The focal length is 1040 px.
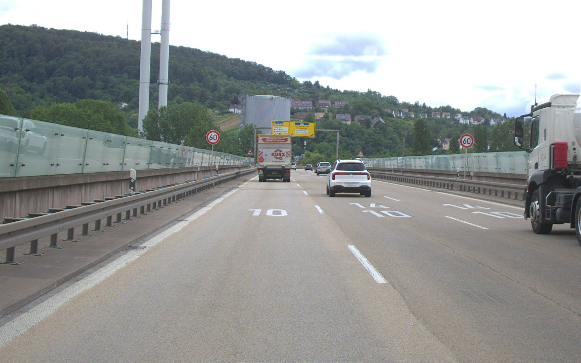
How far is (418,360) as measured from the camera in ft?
26.6

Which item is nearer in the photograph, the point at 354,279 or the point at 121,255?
the point at 354,279

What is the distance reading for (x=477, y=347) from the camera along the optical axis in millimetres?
8667

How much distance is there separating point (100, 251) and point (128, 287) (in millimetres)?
4081

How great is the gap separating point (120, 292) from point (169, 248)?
20.5 feet

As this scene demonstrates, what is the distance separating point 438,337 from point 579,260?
8464 millimetres

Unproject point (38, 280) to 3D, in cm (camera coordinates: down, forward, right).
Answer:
(122, 1237, -299)

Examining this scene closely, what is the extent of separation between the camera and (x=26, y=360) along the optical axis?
7858mm

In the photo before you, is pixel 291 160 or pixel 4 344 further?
pixel 291 160

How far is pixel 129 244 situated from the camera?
1790cm

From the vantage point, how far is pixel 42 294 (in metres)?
11.3

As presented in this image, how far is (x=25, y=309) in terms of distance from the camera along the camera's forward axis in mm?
10484

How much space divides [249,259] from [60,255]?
297 cm

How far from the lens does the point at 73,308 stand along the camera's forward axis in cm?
1065

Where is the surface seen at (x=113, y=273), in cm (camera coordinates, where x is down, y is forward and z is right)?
(129, 1409, -238)

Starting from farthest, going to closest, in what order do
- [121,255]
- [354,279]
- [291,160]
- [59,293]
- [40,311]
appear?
[291,160] → [121,255] → [354,279] → [59,293] → [40,311]

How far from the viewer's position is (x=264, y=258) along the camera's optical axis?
1672 centimetres

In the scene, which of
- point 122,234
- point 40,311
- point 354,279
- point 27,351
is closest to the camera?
point 27,351

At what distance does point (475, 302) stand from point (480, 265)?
426cm

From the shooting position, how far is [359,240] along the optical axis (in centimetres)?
2057

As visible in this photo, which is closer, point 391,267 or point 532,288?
point 532,288

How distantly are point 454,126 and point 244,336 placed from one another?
4655 centimetres

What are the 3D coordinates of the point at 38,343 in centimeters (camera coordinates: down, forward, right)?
(138, 869, -209)
